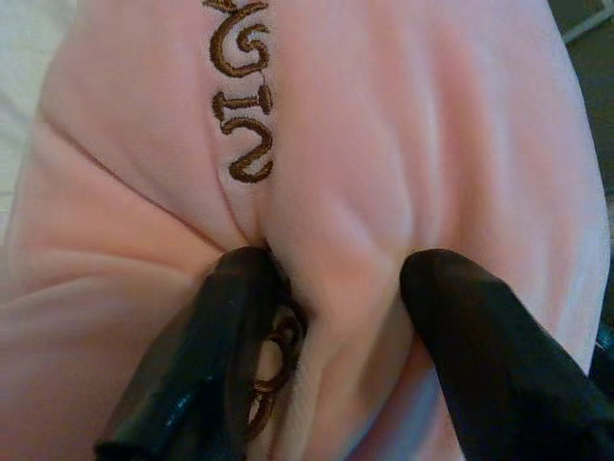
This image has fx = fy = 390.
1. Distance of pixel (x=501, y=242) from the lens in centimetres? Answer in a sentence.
The depth at pixel (x=501, y=242) is 9.7 cm.
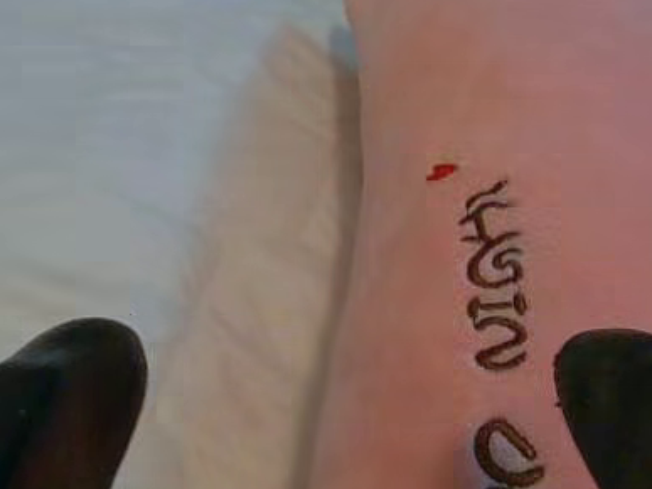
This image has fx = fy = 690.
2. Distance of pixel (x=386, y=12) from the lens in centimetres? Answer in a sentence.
The depth at pixel (x=386, y=12) is 32.6 cm.
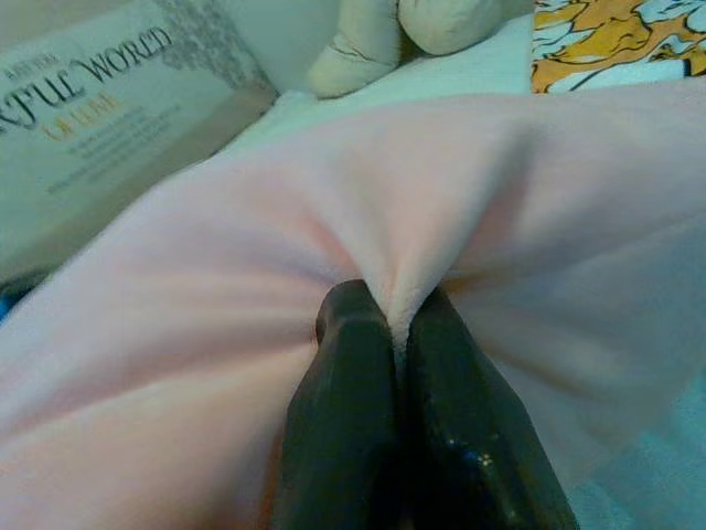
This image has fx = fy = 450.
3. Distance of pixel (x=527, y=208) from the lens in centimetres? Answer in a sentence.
The depth at pixel (x=527, y=208) is 10.1 cm.
